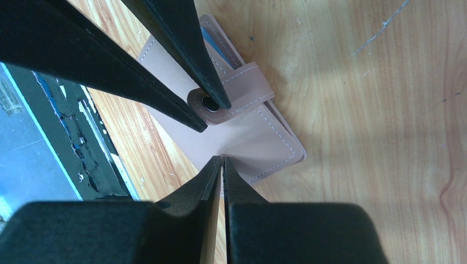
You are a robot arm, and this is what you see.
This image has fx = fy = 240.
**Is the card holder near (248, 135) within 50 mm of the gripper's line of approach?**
Yes.

